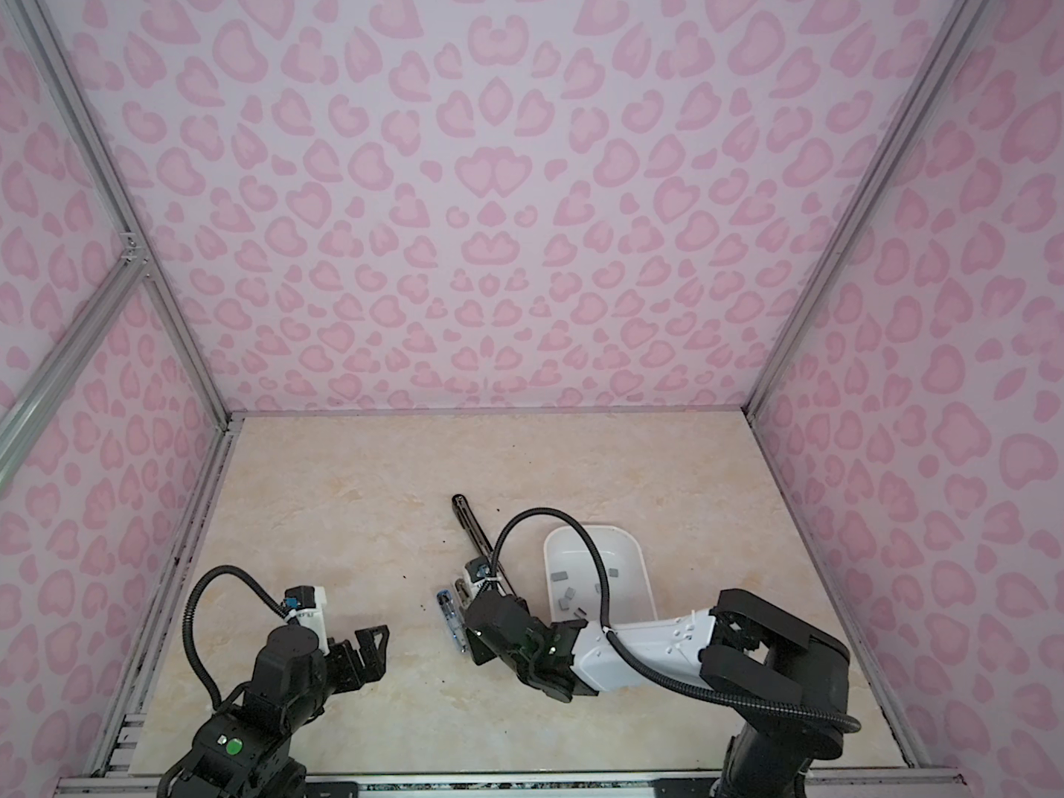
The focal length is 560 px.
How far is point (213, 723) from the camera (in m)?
0.578
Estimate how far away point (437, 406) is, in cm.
125.9
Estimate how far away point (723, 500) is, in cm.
108.0
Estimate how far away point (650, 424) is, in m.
1.217
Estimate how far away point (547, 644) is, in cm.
67.7
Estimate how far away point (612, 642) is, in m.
0.578
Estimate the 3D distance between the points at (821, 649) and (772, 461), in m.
0.816
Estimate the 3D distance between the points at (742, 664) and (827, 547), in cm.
73.5
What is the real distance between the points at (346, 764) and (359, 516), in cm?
42.6
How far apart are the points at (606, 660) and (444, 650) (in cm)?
36.6
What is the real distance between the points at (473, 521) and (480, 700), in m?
0.310
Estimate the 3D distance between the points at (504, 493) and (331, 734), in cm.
51.3
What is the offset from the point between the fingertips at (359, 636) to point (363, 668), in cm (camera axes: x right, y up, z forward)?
2.2, -1.4, -9.0
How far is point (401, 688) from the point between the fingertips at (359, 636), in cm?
12.0
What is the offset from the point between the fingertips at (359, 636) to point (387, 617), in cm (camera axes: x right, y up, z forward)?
2.6, -0.7, 12.1
